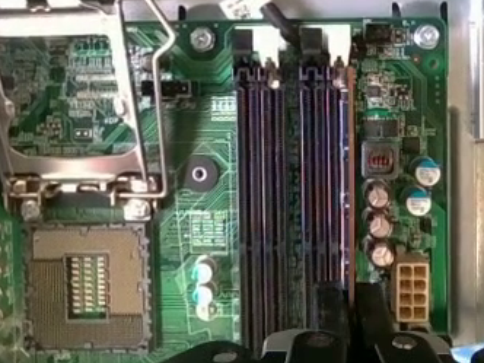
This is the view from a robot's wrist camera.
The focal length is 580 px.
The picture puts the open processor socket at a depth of seven inches.
